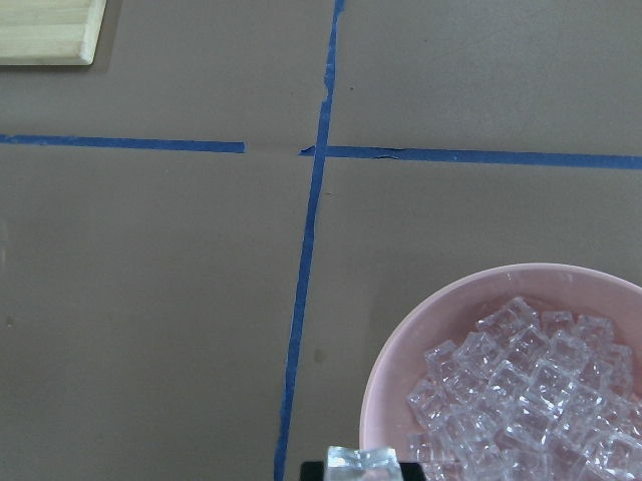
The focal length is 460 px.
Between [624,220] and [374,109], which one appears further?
[374,109]

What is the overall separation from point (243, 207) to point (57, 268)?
0.201 metres

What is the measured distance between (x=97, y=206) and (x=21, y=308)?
12.7cm

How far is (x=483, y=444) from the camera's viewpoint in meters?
0.301

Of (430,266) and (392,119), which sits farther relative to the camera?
(392,119)

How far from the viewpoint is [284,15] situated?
44.0 cm

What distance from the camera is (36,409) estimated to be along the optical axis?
438mm

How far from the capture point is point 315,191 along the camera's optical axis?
406 mm

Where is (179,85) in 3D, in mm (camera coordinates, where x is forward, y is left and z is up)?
(456, 141, 151)

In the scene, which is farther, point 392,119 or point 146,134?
point 146,134

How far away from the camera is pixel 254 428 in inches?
15.20

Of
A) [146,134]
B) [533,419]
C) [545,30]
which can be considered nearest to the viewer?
[533,419]

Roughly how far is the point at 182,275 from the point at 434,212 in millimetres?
231

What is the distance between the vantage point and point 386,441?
302mm

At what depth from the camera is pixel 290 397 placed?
0.383m

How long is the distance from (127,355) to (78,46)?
1.033 ft

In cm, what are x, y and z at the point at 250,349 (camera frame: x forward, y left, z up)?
(39.8, 6.2, -9.5)

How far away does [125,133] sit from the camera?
18.18 inches

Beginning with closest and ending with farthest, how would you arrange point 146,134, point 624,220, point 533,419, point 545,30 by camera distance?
point 533,419 → point 624,220 → point 545,30 → point 146,134

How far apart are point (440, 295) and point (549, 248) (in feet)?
0.445

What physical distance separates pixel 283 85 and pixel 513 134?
0.675ft

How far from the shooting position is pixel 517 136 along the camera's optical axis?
14.66 inches

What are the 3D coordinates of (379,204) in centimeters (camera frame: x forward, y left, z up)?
(39.1, -4.8, 2.9)
